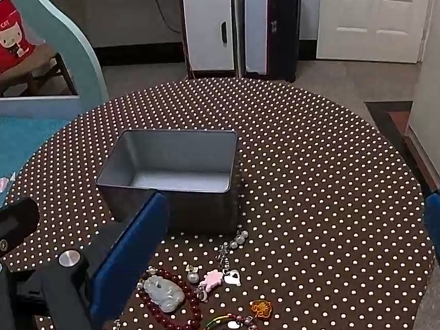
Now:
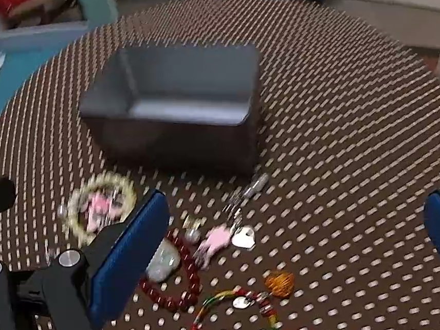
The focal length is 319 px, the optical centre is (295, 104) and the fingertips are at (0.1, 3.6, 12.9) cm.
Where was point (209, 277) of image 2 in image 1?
[207, 307]
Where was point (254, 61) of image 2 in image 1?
[233, 141]
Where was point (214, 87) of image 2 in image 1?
[201, 162]
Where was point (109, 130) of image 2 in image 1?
[118, 197]
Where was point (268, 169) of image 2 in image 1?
[248, 226]
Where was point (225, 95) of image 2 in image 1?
[211, 169]
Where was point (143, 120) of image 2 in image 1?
[146, 189]
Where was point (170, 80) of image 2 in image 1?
[166, 158]
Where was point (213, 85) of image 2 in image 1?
[201, 160]
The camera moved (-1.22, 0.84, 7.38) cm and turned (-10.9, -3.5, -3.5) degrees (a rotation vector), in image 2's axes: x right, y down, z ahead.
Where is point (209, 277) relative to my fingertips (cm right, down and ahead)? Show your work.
Match in image 1: (207, 307)
Lens distortion: too large to triangulate
Depth by eye ~ 18.3 cm
Right of the camera ~ -5.7 cm
Down from the camera ~ 11.4 cm
From the fingertips = (right, down, depth) - fingertips = (-5.7, 11.4, 18.3) - (0.1, 3.6, 12.9) = (-5.8, 7.8, 5.4) cm
Between the fingers? no
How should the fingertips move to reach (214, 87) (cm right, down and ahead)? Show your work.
Match in image 1: (201, 162)
Lens distortion: small
Corrected for the turn = (201, 162) rotated by (10.9, 3.5, 3.5) degrees = (222, 95)
Parallax in x = 222 - 214 = 8 px, too small to triangulate
Depth by eye ~ 29.7 cm
Right of the camera ~ -7.8 cm
Down from the camera ~ -1.6 cm
From the fingertips = (right, down, depth) - fingertips = (-7.8, -1.6, 29.7) - (0.1, 3.6, 12.9) = (-7.9, -5.2, 16.8) cm
Between the fingers? no
